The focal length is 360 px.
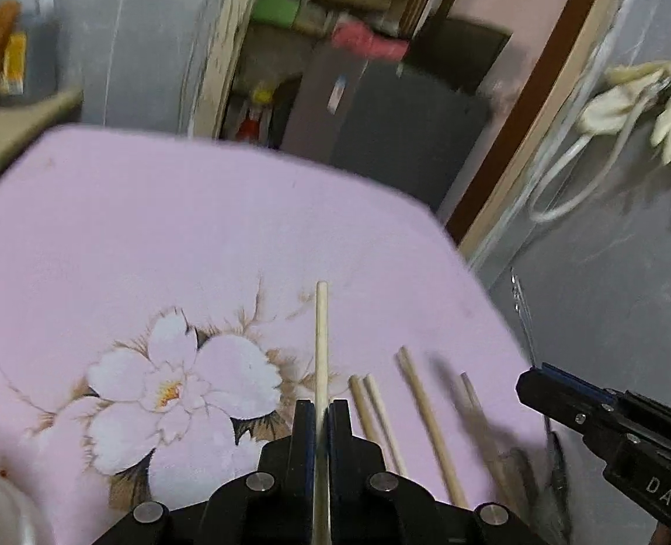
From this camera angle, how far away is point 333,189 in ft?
1.198

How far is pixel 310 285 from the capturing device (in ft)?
0.802

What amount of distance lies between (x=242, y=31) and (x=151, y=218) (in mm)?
451

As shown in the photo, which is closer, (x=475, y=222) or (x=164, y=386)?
(x=164, y=386)

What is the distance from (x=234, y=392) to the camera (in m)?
0.163

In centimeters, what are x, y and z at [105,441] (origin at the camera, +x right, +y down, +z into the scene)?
(-10.0, 7.0, 11.9)

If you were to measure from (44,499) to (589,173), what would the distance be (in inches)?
40.09

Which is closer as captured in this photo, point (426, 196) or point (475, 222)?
point (475, 222)

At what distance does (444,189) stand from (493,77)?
45.3 cm

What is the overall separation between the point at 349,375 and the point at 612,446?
0.477 ft

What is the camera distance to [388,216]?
370 millimetres

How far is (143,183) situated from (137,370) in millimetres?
179

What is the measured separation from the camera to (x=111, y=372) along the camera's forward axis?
0.145 meters

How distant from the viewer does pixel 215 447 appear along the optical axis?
138mm

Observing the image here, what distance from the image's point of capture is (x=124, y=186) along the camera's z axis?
0.253m

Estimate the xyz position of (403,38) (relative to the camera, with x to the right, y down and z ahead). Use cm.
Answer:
(33.1, -111.7, 141.4)

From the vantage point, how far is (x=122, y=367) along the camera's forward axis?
0.488 feet

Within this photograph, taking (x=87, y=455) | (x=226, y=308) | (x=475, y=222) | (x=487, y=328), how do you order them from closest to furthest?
(x=87, y=455), (x=226, y=308), (x=487, y=328), (x=475, y=222)

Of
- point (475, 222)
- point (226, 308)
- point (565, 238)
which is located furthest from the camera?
point (475, 222)

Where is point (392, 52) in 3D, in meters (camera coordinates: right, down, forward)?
(0.252, -0.962, 1.329)

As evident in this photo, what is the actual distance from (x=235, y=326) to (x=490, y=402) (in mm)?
176

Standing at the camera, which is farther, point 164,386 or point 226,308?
point 226,308

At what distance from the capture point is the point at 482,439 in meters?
0.194
